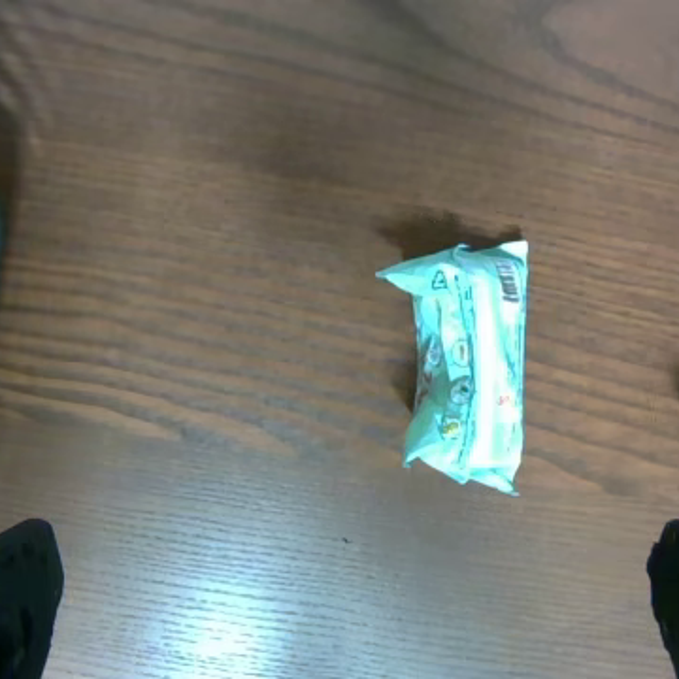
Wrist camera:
The side offset from the fingertips to the small teal pack at <464, 283> works out to 5.3 centimeters right.
